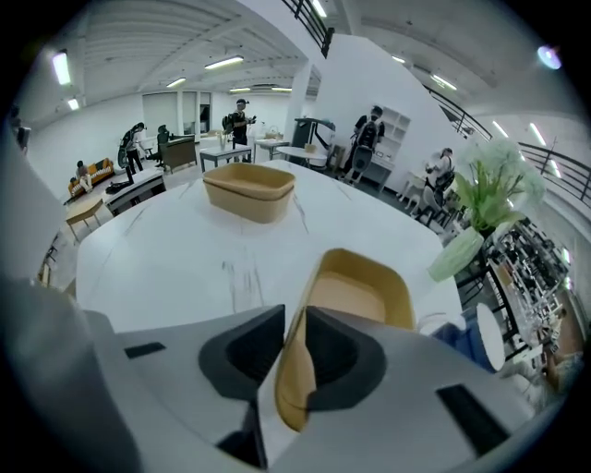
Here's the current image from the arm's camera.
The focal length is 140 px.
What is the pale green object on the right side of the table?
It is a vase holding leafy stems and pale flowers.
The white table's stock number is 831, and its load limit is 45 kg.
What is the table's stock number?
The table's stock number is 831.
Tell me the distance from the viewpoint to the larger container @ x=250, y=190.
Somewhere near 19.8 cm.
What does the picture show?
A fisheye view shows a gripper grasping a tan container at a white table in a large room with several people.
Depth reading at the spot at x=331, y=242?
Roughly 24.0 cm.
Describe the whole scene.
A gripper holds the edge of a tan container over a white table, with more tan containers farther back and a vase of pale flowers to the right. Behind the table is a bright, white-walled room where several people are standing or working near tables and chairs. Long ceiling lights and black railings are visible above.
Depth-wise, the smaller container @ x=359, y=296 or the spot at x=278, y=109: which comes first?
The smaller container @ x=359, y=296, it seems.
Measure the spot at x=387, y=160 to the larger container @ x=250, y=190, straight line.
386.8 cm or so.
